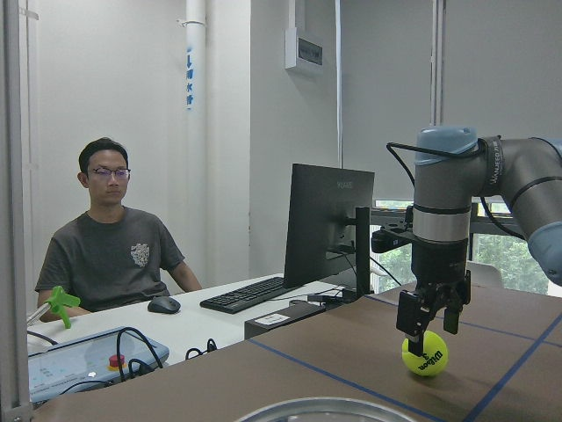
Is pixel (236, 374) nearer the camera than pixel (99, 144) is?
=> yes
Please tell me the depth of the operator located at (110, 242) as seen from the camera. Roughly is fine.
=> about 1617 millimeters
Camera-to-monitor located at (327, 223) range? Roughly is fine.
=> about 1151 millimeters
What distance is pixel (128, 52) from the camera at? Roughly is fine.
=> about 2369 millimeters
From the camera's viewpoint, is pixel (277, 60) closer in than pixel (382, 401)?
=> no
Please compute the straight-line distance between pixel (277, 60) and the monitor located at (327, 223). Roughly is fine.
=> about 1663 millimeters
